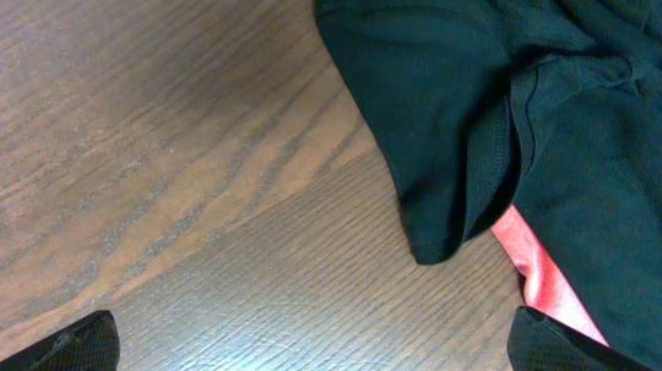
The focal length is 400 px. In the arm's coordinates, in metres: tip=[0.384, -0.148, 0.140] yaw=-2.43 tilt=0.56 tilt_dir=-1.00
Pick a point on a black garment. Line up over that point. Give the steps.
Black garment: pixel (525, 80)
Going straight down, the gripper lands at: (289, 283)
Gap right in the picture ≈ 0.136 m
Gap up in the picture ≈ 0.121 m
Picture right, in the arm's axes = (cos(yaw), sin(yaw)) = (cos(-2.43), sin(-2.43)) = (-0.757, -0.653)
Picture up, in the arm's axes = (-sin(yaw), cos(yaw)) = (0.653, -0.757)
Move = gap right × picture right + gap up × picture up = 0.136 × (-0.757, -0.653) + 0.121 × (0.653, -0.757) = (-0.024, -0.180) m
New position = tip + move = (0.384, -0.148) + (-0.024, -0.180) = (0.360, -0.328) m
Distance to move = √((-0.024)² + (-0.180)²) = 0.182 m
Already lined up (within 0.02 m)? 0.182 ≥ 0.02, so no
